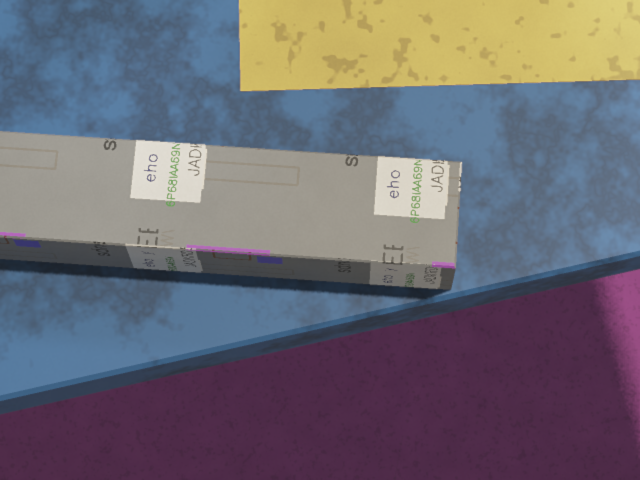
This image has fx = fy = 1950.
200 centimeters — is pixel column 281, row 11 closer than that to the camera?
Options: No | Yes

Yes

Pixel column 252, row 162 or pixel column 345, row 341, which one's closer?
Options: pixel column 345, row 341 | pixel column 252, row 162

pixel column 252, row 162

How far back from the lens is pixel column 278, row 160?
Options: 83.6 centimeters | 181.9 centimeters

83.6 centimeters

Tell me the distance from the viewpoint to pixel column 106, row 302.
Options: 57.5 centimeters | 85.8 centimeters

85.8 centimeters

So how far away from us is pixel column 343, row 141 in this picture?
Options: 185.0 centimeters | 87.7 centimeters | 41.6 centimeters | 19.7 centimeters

87.7 centimeters

